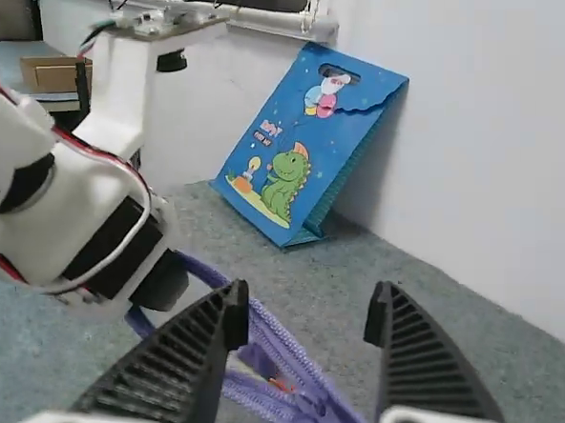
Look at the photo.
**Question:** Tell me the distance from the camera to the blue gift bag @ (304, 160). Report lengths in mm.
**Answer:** 558 mm.

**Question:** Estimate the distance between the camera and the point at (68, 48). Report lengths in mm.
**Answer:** 1641 mm.

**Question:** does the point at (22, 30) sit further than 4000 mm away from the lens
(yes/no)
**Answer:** No.

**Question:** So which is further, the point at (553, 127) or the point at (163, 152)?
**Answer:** The point at (163, 152).

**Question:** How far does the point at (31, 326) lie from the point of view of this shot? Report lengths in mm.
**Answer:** 396 mm.

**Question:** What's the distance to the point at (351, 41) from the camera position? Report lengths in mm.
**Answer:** 574 mm.

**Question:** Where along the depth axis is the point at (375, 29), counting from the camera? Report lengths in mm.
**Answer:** 543 mm.

